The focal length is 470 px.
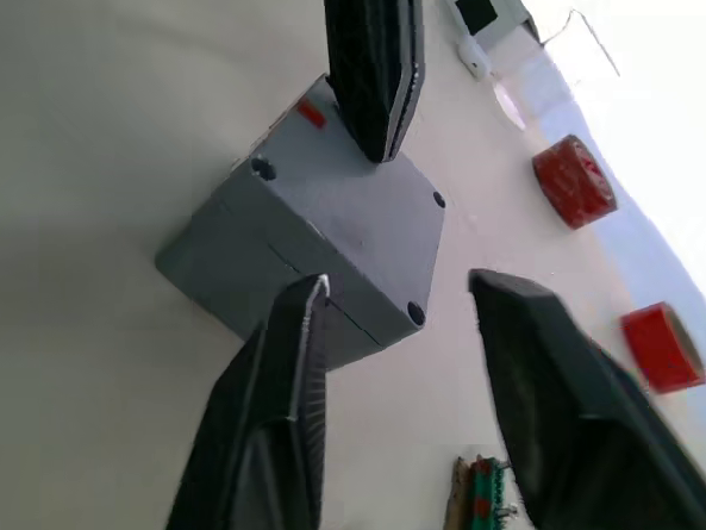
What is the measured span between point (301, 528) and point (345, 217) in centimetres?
8.2

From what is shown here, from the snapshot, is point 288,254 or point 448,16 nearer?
point 288,254

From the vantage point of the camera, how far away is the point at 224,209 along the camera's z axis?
0.397 ft

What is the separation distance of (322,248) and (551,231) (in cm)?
38.8

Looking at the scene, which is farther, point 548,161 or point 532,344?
point 548,161

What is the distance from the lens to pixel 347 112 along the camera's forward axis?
153mm

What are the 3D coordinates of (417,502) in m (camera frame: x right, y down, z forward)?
(0.024, 0.089, 0.173)

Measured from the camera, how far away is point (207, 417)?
6.6 cm

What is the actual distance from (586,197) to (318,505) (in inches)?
19.44

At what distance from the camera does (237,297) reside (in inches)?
5.48

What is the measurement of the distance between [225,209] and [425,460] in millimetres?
130

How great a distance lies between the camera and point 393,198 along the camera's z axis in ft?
0.516

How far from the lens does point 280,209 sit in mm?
117

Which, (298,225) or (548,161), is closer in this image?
(298,225)

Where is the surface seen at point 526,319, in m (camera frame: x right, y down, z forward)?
(0.028, 0.009, 0.074)

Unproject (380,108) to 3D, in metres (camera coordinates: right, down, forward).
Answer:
(0.009, -0.049, 0.147)

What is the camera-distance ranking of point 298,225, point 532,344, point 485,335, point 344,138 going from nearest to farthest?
point 532,344 → point 485,335 → point 298,225 → point 344,138

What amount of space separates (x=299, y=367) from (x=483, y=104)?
50.1cm

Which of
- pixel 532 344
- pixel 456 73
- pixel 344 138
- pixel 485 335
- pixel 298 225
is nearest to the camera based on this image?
pixel 532 344

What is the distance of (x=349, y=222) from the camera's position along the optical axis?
0.433 feet

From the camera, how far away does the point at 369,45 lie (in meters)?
0.140

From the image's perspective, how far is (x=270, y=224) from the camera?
121 mm
